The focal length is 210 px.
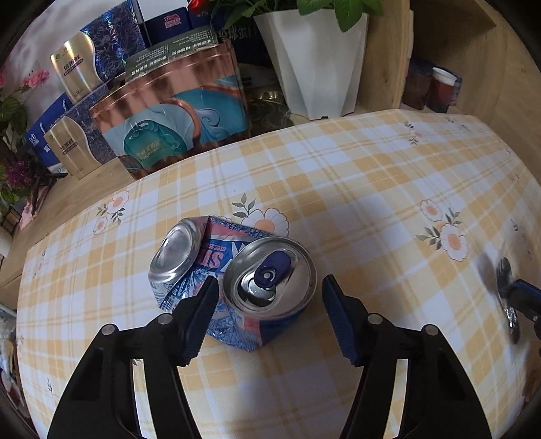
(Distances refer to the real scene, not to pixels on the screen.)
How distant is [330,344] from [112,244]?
224 mm

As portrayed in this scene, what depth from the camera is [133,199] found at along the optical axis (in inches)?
8.34

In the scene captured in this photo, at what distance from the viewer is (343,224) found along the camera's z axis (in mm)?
159

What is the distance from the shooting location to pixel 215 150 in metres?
0.239

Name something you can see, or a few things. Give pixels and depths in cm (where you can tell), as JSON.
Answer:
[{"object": "yellow checked tablecloth", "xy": [372, 189], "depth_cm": 17.6}, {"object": "crushed blue drink can", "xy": [271, 280], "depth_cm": 11.0}, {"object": "white flower pot", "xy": [311, 68], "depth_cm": 22.0}, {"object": "fork", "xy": [504, 270]}]

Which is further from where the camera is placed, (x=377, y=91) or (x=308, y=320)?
(x=377, y=91)

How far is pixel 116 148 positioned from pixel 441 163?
42.8 centimetres

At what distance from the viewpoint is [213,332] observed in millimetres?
118

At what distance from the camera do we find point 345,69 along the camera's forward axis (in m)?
0.219

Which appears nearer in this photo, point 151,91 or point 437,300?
point 437,300

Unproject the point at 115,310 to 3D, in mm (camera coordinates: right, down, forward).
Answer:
(-137, 76, 136)

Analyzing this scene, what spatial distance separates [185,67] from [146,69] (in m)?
0.167

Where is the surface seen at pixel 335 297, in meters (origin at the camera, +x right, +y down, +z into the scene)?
(0.033, 0.036, 0.095)

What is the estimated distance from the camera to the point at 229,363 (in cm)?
11.1

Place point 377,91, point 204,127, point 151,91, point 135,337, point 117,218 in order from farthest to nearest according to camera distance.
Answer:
point 377,91
point 204,127
point 117,218
point 151,91
point 135,337

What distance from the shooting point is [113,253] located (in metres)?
0.171

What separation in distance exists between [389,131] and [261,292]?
0.882 feet

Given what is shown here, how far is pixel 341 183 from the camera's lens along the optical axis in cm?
18.4
